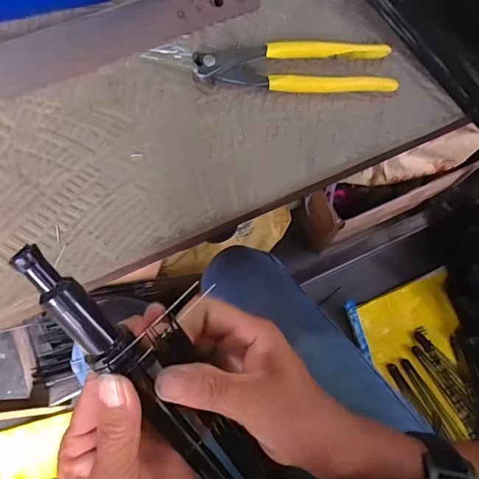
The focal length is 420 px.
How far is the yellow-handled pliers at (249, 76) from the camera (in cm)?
35.1
